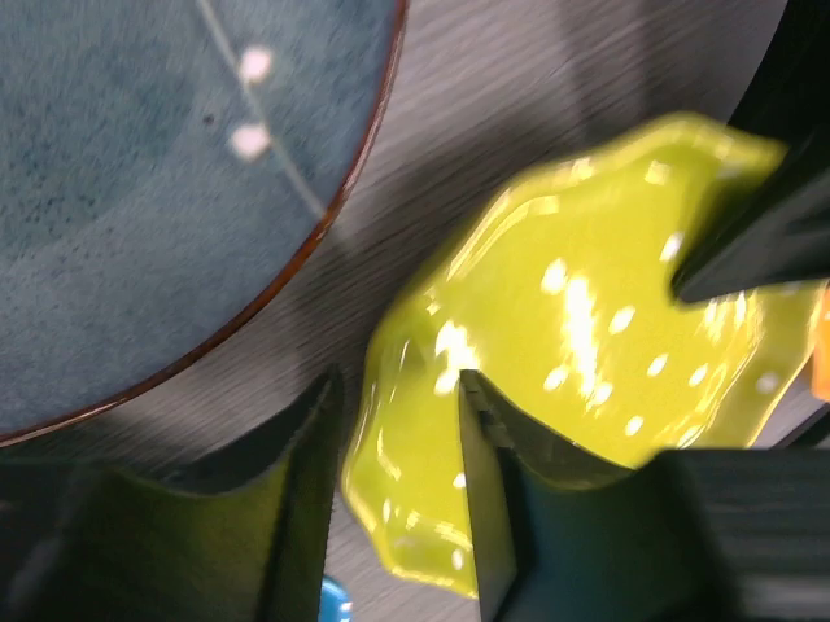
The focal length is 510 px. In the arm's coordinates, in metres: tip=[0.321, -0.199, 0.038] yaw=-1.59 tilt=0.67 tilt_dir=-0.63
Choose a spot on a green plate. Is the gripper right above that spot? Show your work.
Green plate: at (549, 298)
Going straight down, the gripper lands at: (392, 363)
Error right in the picture ≈ 0.058 m
Error up in the picture ≈ 0.013 m
Picture right, in the arm's axes = (cos(yaw), sin(yaw)) = (cos(-1.59), sin(-1.59)) = (-0.019, -1.000)
Picture up, in the arm's axes = (-sin(yaw), cos(yaw)) = (1.000, -0.019)
Move = error right × picture right + error up × picture up = 0.058 × (-0.019, -1.000) + 0.013 × (1.000, -0.019) = (0.012, -0.058) m
Target = tip + move = (0.321, -0.199) + (0.012, -0.058) = (0.333, -0.257) m
Distance to move = √(0.012² + (-0.058)²) = 0.059 m
Lined up (within 0.02 m)? 0.059 ≥ 0.02, so no
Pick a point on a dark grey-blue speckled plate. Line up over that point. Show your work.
Dark grey-blue speckled plate: at (186, 139)
Going straight down, the gripper lands at: (392, 363)
Error right in the picture ≈ -0.050 m
Error up in the picture ≈ 0.066 m
Picture right, in the arm's axes = (cos(yaw), sin(yaw)) = (cos(-1.59), sin(-1.59)) = (-0.019, -1.000)
Picture up, in the arm's axes = (-sin(yaw), cos(yaw)) = (1.000, -0.019)
Move = error right × picture right + error up × picture up = -0.050 × (-0.019, -1.000) + 0.066 × (1.000, -0.019) = (0.067, 0.049) m
Target = tip + move = (0.321, -0.199) + (0.067, 0.049) = (0.388, -0.150) m
Distance to move = √(0.067² + 0.049²) = 0.083 m
Lined up before the move (within 0.02 m)? 0.083 ≥ 0.02, so no
